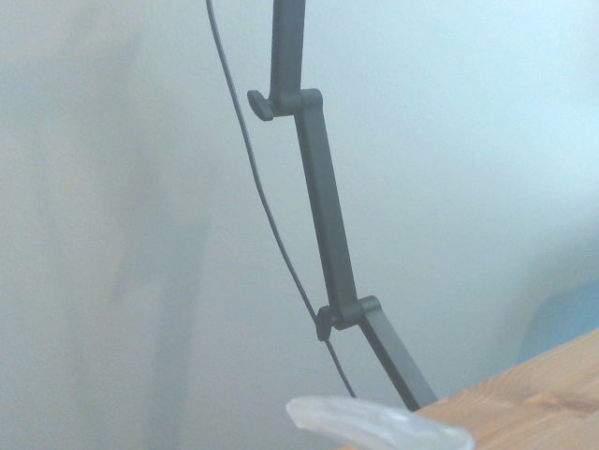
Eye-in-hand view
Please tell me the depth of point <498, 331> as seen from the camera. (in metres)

1.043 m

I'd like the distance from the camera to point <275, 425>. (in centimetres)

79.2 cm

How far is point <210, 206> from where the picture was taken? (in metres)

0.702 m

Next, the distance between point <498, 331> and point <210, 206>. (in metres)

0.624 m

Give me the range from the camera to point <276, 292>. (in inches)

30.2 in

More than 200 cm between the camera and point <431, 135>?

no

